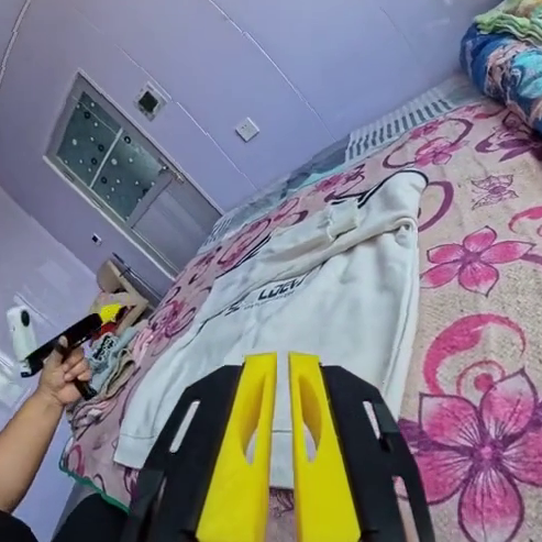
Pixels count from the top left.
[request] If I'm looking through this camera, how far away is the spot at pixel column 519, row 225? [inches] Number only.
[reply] 11.2
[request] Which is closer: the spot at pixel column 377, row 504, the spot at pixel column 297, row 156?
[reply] spot at pixel column 377, row 504
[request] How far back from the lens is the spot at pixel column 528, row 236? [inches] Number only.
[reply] 10.3
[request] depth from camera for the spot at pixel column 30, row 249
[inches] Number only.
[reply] 91.4
